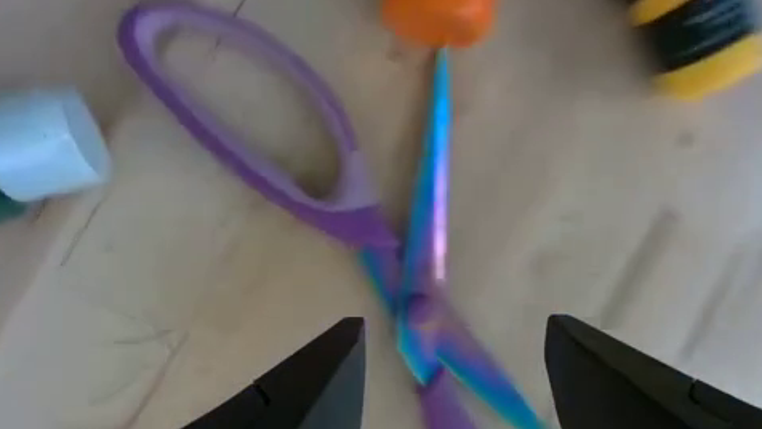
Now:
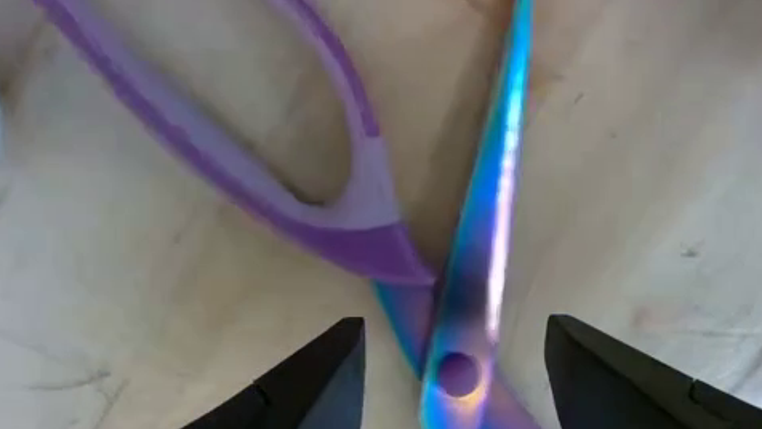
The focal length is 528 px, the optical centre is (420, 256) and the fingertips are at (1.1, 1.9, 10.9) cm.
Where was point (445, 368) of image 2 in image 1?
[411, 305]
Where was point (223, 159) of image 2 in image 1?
[256, 166]
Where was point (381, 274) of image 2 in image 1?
[363, 240]
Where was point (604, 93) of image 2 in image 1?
[497, 117]
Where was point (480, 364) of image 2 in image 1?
[434, 301]
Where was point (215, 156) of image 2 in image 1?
[251, 164]
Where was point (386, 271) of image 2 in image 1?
[366, 238]
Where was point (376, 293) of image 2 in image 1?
[360, 253]
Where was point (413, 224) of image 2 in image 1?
[382, 205]
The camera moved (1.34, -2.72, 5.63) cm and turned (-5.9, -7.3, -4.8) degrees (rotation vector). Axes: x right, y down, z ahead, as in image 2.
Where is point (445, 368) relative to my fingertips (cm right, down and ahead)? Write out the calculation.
Same point in image 1: (411, 305)
Lens distortion: small
With the camera's turn undone = (411, 305) rotated by (5.9, 7.3, 4.8) degrees = (477, 253)
Disparity in y = 253 - 368 = -115 px
Pixels from centre = 253 - 256 = -3 px
Depth = (focal length * move down - pixels from centre * move ahead) / disparity = (528 * (-2.72) - (-3) * 5.63) / (-115) = (-1436.16 - (-16.89)) / (-115) = -1419.27 / (-115) = 12.3 cm
Right of the camera = (x - centre x) * depth / focal length = (445 - 420) * 12.3 / 528 = 0.6 cm
Down from the camera = (y - centre y) * depth / focal length = (368 - 256) * 12.3 / 528 = 2.6 cm
Offset = (right, down, depth) - fingertips = (0.6, 2.6, 12.3) - (1.1, 1.9, 10.9) = (-0.5, 0.7, 1.4) cm
Between the fingers? maybe
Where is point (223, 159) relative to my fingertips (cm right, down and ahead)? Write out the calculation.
Same point in image 1: (256, 166)
Lens distortion: small
With the camera's turn undone = (256, 166) rotated by (5.9, 7.3, 4.8) degrees = (335, 102)
Disparity in x = 335 - 223 = 112 px
Pixels from centre = 335 - 420 = -85 px
Depth = (focal length * move right - pixels from centre * move ahead) / disparity = (528 * 1.34 - (-85) * 5.63) / 112 = (707.52 - (-478.55)) / 112 = 1186.07 / 112 = 10.6 cm
Right of the camera = (x - centre x) * depth / focal length = (223 - 420) * 10.6 / 528 = -4.0 cm
Down from the camera = (y - centre y) * depth / focal length = (159 - 256) * 10.6 / 528 = -1.9 cm
Offset = (right, down, depth) - fingertips = (-4.0, -1.9, 10.6) - (1.1, 1.9, 10.9) = (-5.1, -3.8, -0.3) cm
Between the fingers? no
